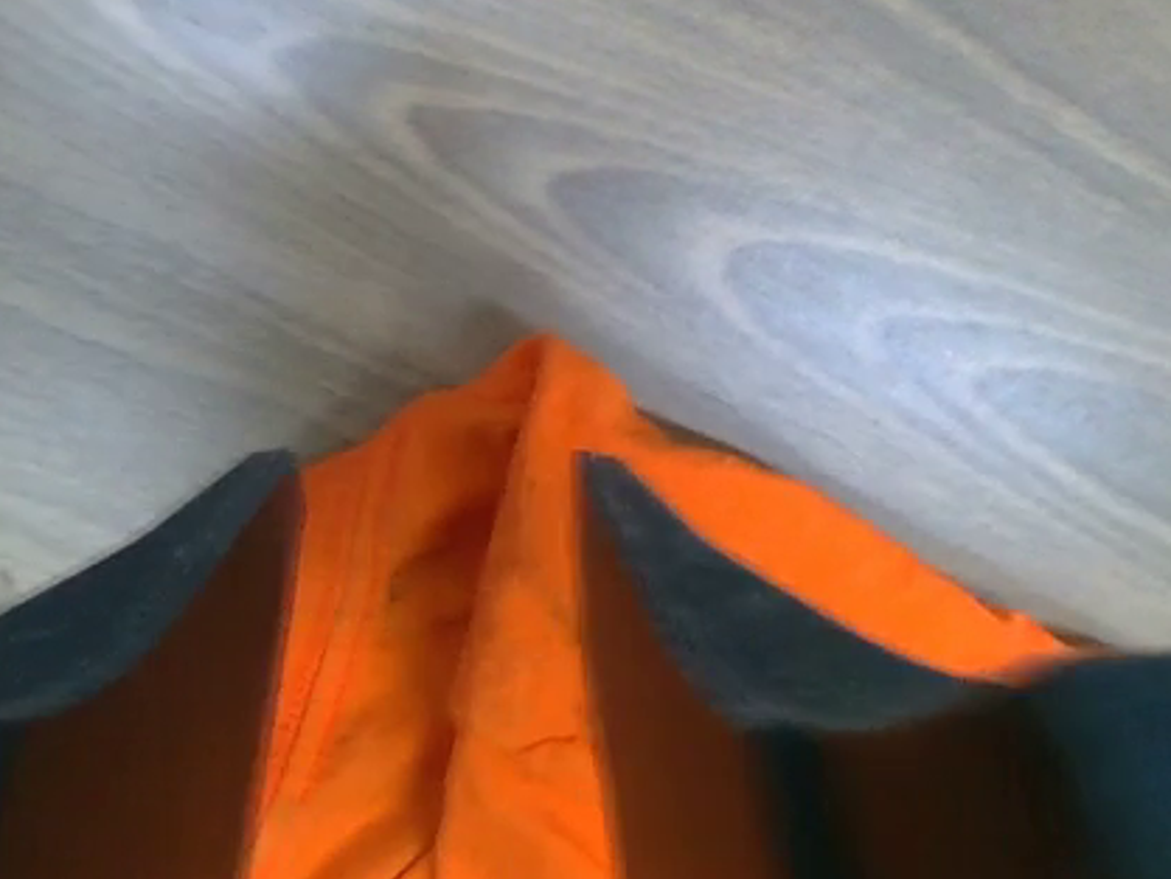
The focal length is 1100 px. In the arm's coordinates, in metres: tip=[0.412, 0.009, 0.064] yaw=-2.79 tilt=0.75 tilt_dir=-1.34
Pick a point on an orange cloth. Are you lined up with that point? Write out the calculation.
Orange cloth: at (428, 874)
Where the gripper would land, going straight down: (414, 413)
Error right in the picture ~ 0.002 m
Error up in the picture ~ -0.092 m
Picture right, in the arm's axes = (cos(yaw), sin(yaw)) = (cos(-2.79), sin(-2.79)) = (-0.939, -0.344)
Picture up, in the arm's axes = (-sin(yaw), cos(yaw)) = (0.344, -0.939)
Move = error right * picture right + error up * picture up = 0.002 * (-0.939, -0.344) + (-0.092) * (0.344, -0.939) = (-0.034, 0.086) m
Target = tip + move = (0.412, 0.009) + (-0.034, 0.086) = (0.378, 0.095) m
Distance to move = sqrt((-0.034)**2 + 0.086**2) = 0.092 m
Lined up (within 0.02 m)? 0.092 >= 0.02, so no
